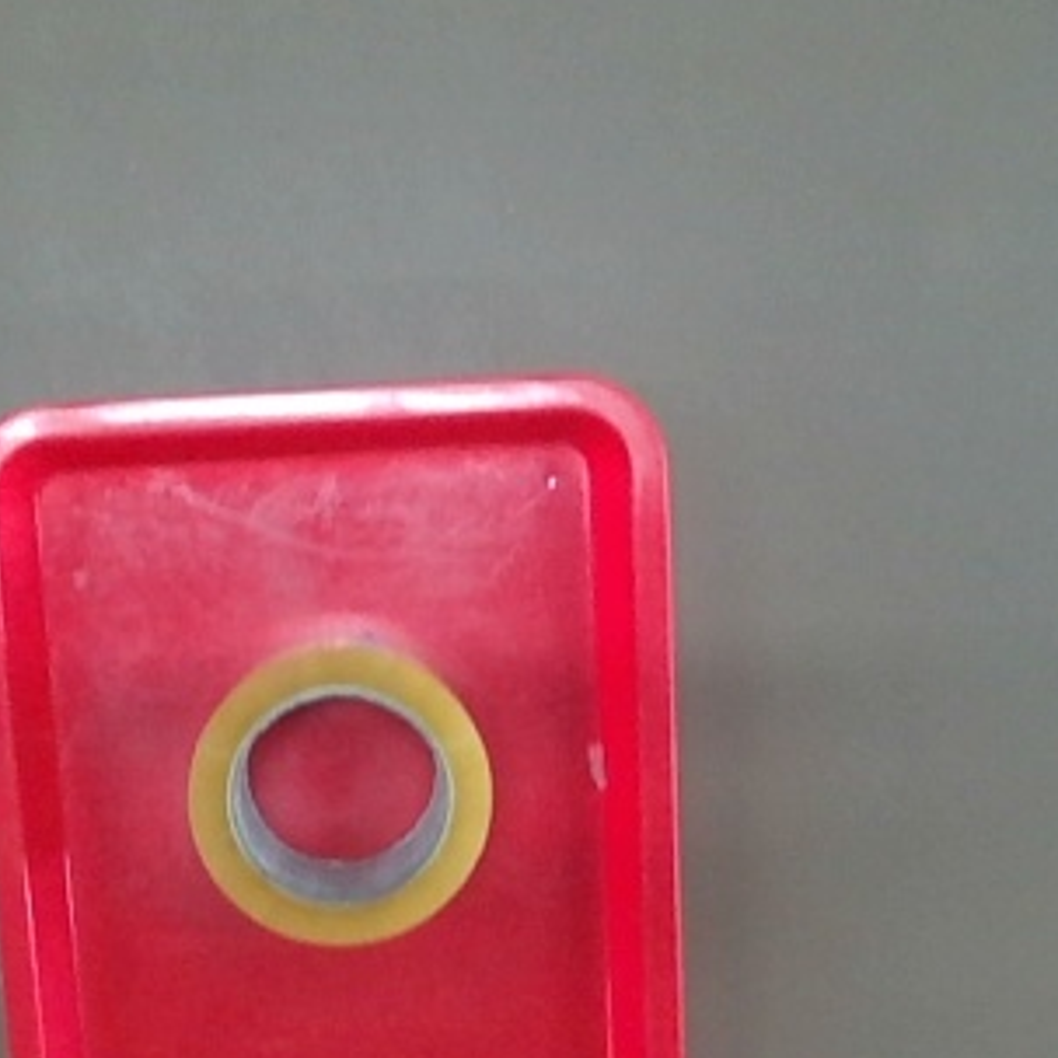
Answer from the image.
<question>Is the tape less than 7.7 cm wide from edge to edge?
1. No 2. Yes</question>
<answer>1.</answer>
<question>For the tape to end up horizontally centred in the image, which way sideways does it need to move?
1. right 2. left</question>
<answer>1.</answer>
